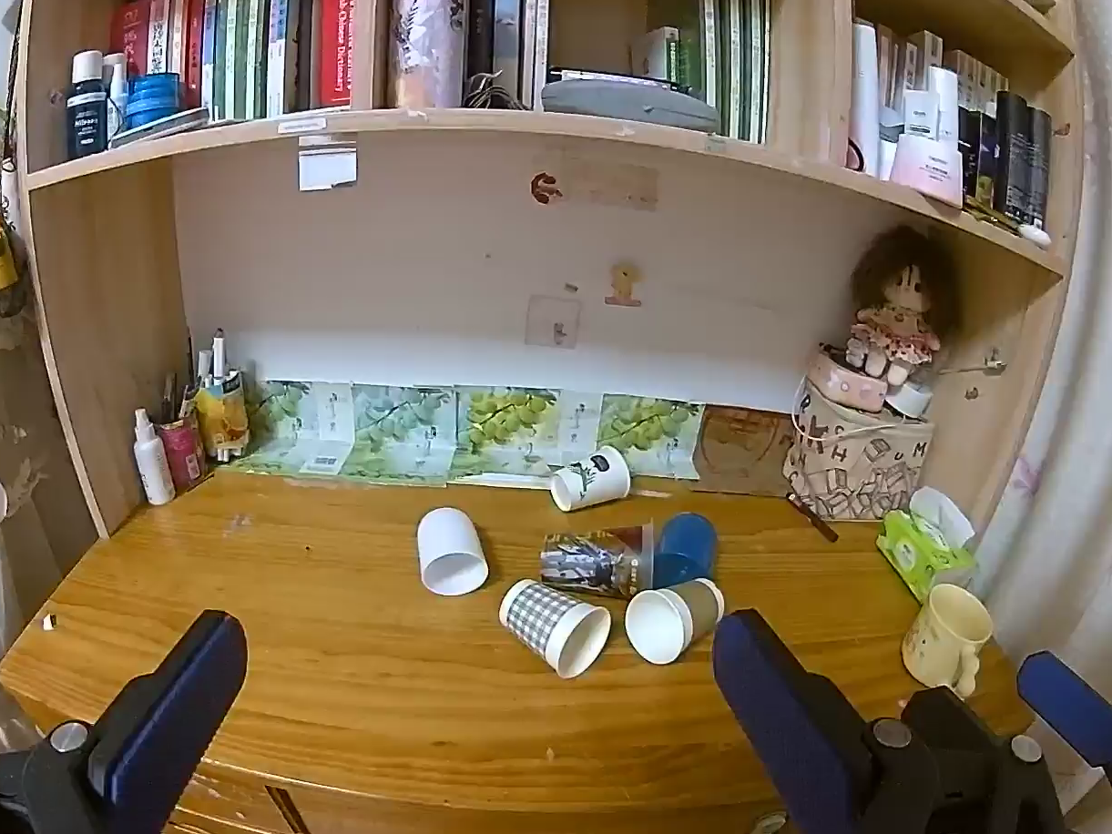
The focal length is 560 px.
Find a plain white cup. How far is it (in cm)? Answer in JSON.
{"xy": [450, 554], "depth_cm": 54.5}
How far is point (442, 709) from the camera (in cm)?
44.1
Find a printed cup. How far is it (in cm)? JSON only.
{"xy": [591, 480], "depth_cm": 68.4}
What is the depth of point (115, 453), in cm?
62.0
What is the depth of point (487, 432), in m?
0.83
